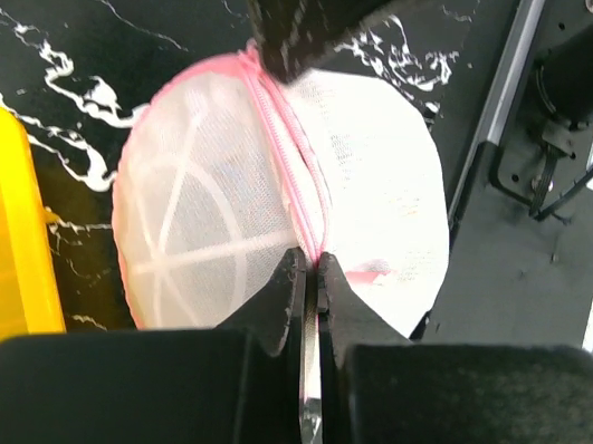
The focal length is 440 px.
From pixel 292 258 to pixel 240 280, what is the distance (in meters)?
0.031

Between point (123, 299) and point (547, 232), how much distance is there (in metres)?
0.289

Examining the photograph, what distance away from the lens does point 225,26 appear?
0.286 meters

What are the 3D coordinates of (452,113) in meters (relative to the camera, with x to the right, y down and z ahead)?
(0.116, -0.081, 0.313)

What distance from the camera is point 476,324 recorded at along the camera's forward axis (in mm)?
288

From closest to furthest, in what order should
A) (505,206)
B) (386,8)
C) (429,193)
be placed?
(386,8) → (429,193) → (505,206)

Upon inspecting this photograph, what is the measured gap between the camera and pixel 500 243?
0.983ft

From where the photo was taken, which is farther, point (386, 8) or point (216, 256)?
point (216, 256)

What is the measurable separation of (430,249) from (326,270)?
68mm

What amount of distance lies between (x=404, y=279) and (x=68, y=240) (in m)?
0.189

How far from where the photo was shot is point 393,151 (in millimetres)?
167

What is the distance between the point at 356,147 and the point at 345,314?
0.082m

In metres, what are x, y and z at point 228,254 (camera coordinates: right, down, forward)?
(-0.025, 0.012, 0.161)

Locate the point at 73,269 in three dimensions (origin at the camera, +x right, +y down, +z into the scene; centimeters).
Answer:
(-12.4, 2.6, 24.9)

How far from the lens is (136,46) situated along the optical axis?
0.273m

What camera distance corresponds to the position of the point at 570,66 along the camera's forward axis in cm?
28.5

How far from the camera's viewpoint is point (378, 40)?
30.7 cm

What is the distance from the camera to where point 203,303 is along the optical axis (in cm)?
16.8

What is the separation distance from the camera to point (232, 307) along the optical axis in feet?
0.531

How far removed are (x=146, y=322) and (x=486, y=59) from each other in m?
0.305

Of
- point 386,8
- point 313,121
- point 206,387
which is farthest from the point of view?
point 313,121

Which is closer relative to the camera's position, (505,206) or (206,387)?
(206,387)

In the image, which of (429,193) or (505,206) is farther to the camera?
(505,206)
